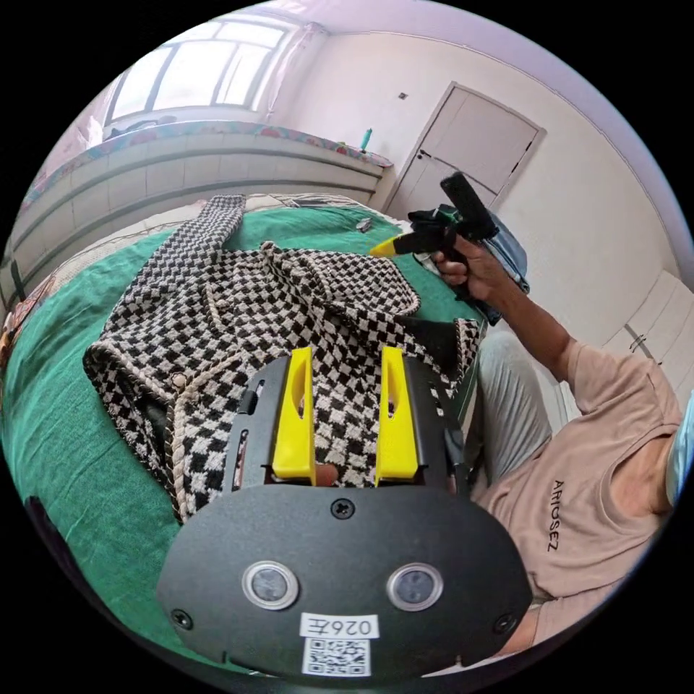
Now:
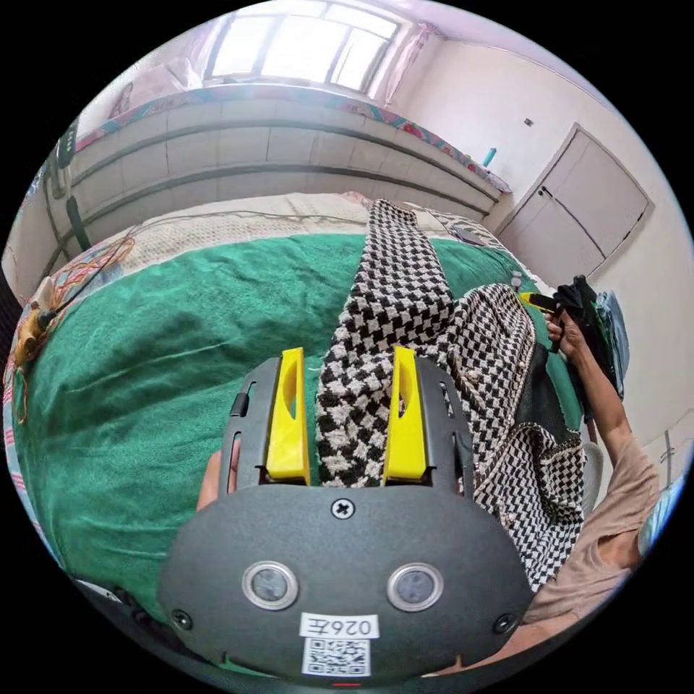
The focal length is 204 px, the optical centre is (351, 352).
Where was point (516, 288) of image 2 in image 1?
[363, 232]
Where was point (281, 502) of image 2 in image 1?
on the gripper
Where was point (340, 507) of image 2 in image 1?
on the gripper
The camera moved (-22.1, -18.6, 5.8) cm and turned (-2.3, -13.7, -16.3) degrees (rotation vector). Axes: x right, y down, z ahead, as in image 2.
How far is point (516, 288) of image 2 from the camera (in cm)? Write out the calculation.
Match in image 1: (363, 232)
Lens distortion: too large to triangulate
Estimated depth ~ 49.3 cm
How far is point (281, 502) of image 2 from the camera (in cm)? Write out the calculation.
Match in image 1: it moves with the camera, so can't triangulate
Estimated depth ~ 4.5 cm
